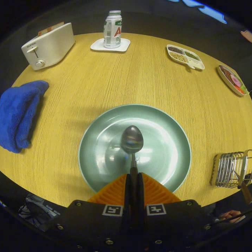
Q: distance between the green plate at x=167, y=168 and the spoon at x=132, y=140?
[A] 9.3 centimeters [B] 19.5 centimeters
A
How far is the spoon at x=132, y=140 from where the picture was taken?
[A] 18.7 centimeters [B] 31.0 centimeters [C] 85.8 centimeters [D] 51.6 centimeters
A
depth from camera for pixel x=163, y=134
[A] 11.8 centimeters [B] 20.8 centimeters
B
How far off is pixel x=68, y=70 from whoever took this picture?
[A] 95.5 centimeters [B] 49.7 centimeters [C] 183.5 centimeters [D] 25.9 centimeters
D
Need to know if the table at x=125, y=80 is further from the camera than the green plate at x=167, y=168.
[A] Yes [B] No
A
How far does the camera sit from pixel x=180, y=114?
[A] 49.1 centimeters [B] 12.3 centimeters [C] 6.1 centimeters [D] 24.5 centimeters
D
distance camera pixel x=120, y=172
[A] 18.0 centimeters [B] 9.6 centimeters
A
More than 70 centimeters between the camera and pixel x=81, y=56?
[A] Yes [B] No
B
